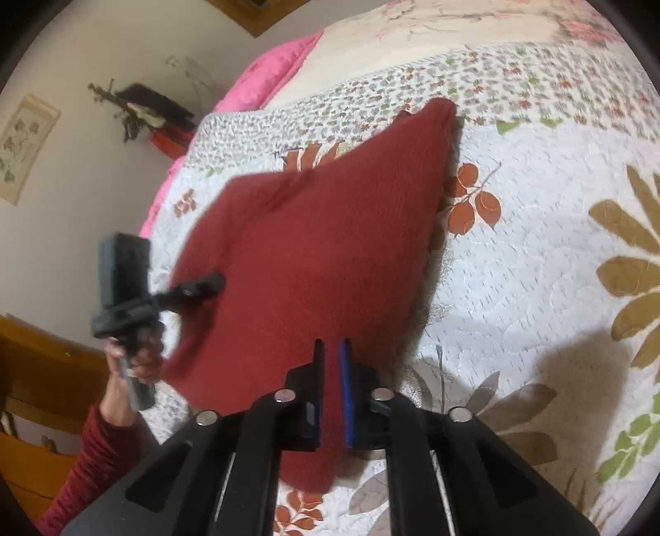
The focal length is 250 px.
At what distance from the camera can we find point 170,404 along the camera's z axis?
364 millimetres

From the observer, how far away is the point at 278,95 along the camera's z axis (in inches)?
21.30

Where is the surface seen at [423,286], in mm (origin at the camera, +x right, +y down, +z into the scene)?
(65, 4, 168)

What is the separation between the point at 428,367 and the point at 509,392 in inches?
2.29

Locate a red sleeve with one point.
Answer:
(95, 454)

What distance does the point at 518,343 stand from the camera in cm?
11.9

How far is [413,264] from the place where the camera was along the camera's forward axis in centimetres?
16.0

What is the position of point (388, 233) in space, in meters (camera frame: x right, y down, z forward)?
(0.039, -0.032, 0.162)

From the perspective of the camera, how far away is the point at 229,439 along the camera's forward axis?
65 mm

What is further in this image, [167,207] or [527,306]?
[167,207]

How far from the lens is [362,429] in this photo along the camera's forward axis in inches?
2.68

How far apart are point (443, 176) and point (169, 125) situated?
217.3cm

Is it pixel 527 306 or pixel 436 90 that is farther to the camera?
pixel 436 90

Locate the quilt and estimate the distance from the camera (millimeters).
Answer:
(536, 289), 118 millimeters

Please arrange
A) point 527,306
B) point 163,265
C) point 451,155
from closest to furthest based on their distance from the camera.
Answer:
1. point 527,306
2. point 451,155
3. point 163,265

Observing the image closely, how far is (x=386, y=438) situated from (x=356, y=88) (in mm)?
418

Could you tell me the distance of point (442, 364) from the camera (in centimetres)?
14.5

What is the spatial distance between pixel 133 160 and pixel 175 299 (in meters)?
2.228

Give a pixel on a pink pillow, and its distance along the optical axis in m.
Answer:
(268, 74), 0.562 m

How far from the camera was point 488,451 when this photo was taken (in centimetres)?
4.8
